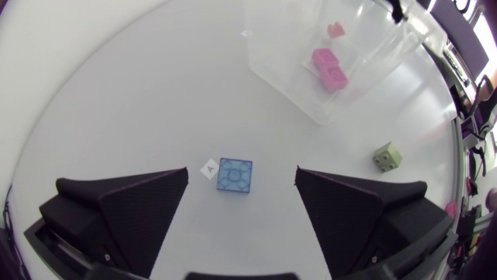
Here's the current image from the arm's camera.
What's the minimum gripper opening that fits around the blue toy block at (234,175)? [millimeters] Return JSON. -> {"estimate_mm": 30}
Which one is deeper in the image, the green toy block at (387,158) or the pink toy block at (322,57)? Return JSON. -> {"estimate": "green toy block"}
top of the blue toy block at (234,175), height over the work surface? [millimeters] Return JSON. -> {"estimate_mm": 19}
